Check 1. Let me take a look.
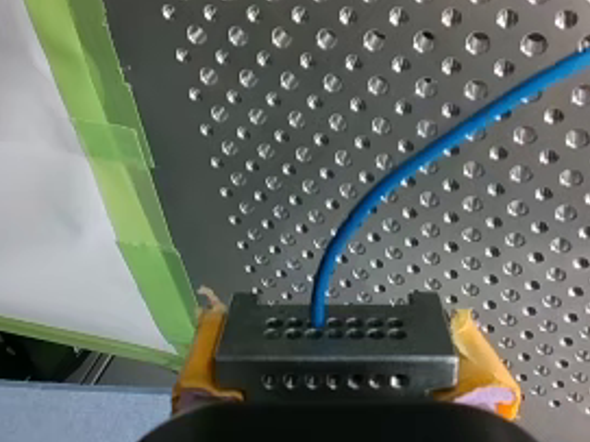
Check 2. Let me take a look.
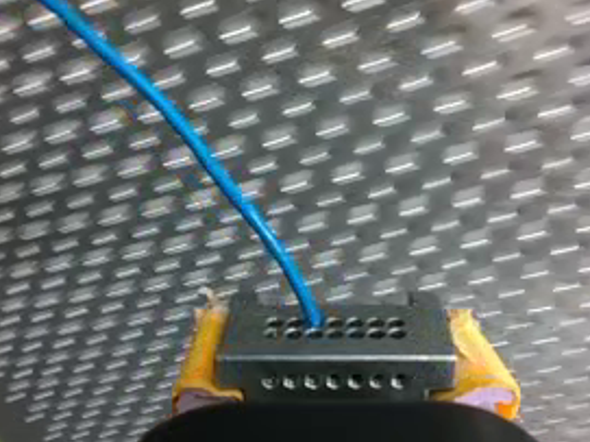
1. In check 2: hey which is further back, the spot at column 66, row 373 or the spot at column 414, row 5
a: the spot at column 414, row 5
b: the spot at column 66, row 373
b
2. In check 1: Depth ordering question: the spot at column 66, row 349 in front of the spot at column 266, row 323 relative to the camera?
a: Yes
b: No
b
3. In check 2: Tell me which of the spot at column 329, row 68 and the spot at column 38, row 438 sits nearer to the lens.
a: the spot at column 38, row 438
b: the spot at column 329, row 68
b
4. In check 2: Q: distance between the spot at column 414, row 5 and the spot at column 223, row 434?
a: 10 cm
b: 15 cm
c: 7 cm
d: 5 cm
b
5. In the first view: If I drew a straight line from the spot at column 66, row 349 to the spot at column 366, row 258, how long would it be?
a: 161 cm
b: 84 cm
b
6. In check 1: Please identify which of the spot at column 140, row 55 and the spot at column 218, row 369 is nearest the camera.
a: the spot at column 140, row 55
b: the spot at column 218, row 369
b
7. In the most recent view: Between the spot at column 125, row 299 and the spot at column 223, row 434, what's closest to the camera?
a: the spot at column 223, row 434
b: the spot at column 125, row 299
a
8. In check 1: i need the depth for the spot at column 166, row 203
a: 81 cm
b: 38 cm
b
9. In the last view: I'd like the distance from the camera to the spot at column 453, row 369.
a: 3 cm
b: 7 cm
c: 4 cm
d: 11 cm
d
